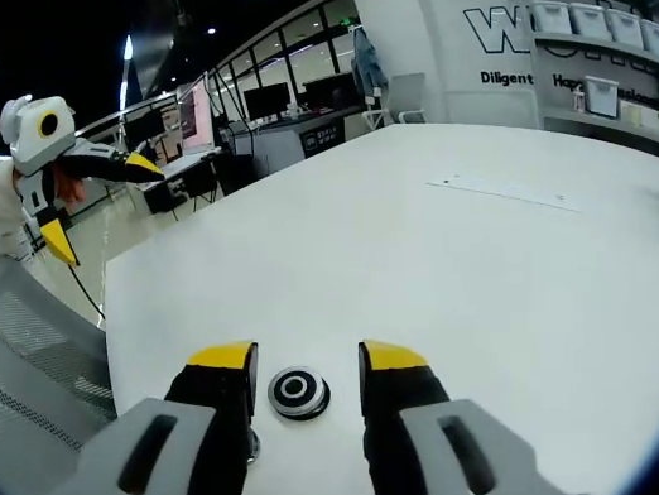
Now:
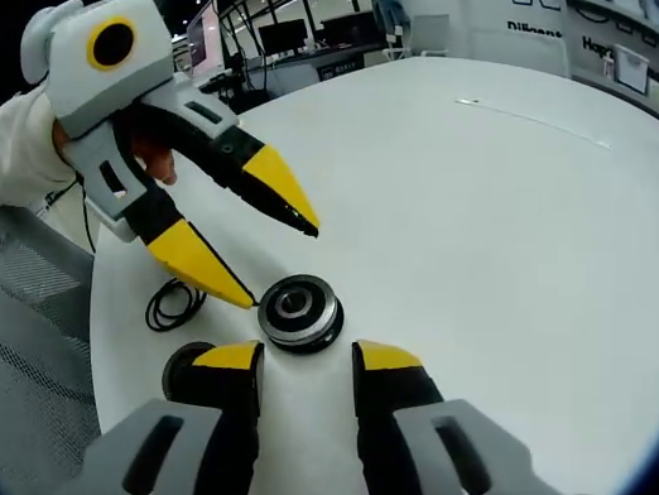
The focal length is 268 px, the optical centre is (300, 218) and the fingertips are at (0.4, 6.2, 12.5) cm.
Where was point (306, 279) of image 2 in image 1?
[302, 370]
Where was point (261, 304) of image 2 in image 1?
[270, 386]
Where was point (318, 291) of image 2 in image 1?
[311, 378]
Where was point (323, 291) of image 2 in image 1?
[315, 378]
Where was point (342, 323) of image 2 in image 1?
[329, 398]
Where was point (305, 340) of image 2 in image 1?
[303, 412]
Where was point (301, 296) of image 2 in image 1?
[298, 382]
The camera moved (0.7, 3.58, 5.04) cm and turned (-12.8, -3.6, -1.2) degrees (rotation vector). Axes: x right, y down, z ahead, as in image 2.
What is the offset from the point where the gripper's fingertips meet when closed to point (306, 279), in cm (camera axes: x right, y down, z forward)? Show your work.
Same point in image 1: (302, 370)
Lens distortion: too large to triangulate
Depth by eye ≈ 14.0 cm
Right of the camera = (x - centre x) * depth / focal length = (306 - 300) * 14.0 / 268 = 0.3 cm
Down from the camera = (y - centre y) * depth / focal length = (279 - 218) * 14.0 / 268 = 3.2 cm
From the fingertips = (right, down, depth) - fingertips = (0.3, 3.2, 14.0) - (0.4, 6.2, 12.5) = (-0.1, -3.0, 1.5) cm
Would closing now pinch that exact spot? no
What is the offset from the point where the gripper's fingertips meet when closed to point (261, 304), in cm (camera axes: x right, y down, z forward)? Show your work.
Same point in image 1: (270, 386)
Lens distortion: too large to triangulate
Depth by eye ≈ 13.5 cm
Right of the camera ≈ -2.0 cm
Down from the camera ≈ 4.6 cm
From the fingertips = (right, down, depth) - fingertips = (-2.0, 4.6, 13.5) - (0.4, 6.2, 12.5) = (-2.4, -1.6, 1.0) cm
Would closing now pinch that exact spot? maybe
